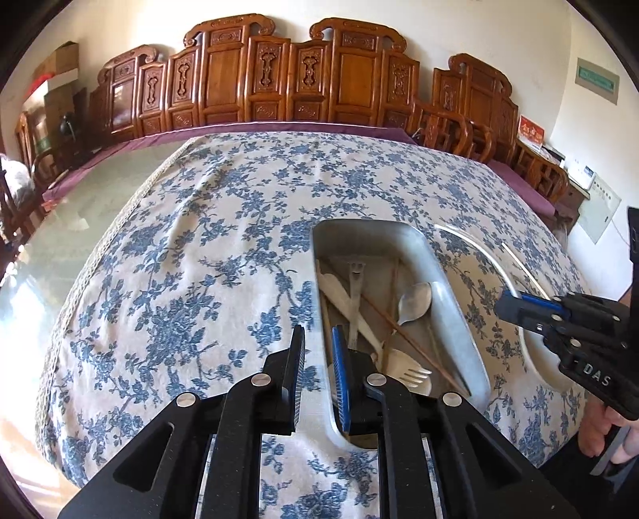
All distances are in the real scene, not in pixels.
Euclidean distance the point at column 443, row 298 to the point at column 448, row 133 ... 92.9 centimetres
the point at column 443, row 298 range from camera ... 20.8 centimetres
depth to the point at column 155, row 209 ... 33.2 centimetres
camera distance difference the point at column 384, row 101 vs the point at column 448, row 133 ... 26.0 centimetres
